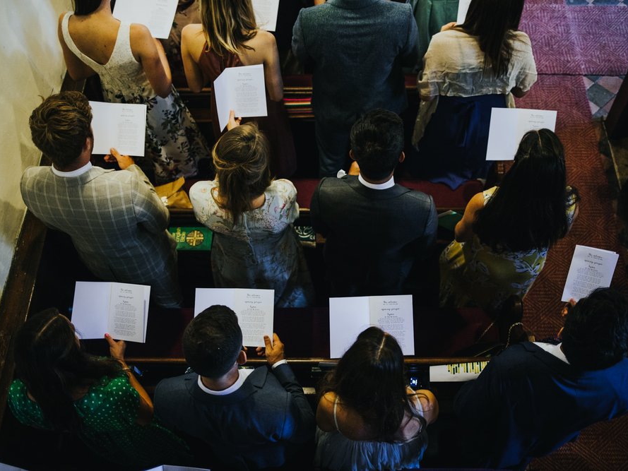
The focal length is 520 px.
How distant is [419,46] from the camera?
2.61 meters

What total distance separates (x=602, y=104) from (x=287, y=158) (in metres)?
2.62

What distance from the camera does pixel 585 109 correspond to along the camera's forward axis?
4.00 meters

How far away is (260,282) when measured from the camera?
261 cm

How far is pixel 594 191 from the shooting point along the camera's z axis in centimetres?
364

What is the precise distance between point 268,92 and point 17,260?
157 centimetres

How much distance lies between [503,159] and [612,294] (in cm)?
112

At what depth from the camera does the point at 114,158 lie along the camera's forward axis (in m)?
2.64

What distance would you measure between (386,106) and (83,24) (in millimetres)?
1542

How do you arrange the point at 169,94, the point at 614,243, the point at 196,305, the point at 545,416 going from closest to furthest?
1. the point at 545,416
2. the point at 196,305
3. the point at 169,94
4. the point at 614,243

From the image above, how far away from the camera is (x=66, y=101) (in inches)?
79.7

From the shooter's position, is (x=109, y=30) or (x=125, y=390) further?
(x=109, y=30)

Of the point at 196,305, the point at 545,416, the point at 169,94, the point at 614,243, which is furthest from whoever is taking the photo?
the point at 614,243

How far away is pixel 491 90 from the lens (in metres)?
2.62

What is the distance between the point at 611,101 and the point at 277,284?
3157 mm

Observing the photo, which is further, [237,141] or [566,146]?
[566,146]

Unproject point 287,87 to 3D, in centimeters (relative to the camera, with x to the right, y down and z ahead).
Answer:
(-17, -92, 322)

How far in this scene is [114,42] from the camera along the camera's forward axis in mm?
2477

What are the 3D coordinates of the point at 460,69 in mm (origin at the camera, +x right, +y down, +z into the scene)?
(713, -809, 2512)

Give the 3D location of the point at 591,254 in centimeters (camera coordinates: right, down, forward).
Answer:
(124, 9, 228)

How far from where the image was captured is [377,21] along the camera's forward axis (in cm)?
241

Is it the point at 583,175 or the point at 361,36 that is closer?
the point at 361,36

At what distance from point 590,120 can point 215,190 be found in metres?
3.21
